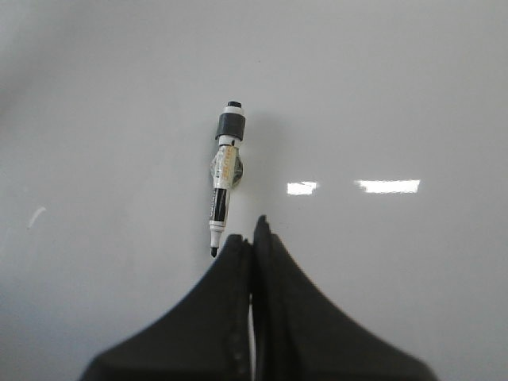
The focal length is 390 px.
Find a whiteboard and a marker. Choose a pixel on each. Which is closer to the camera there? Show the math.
Whiteboard: at (397, 95), depth: about 37.9 cm
Marker: at (223, 178), depth: about 34.0 cm
Comparison: 34.0 < 37.9
Answer: marker
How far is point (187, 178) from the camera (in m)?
0.37
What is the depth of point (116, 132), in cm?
37.4
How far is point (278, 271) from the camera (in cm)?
9.6
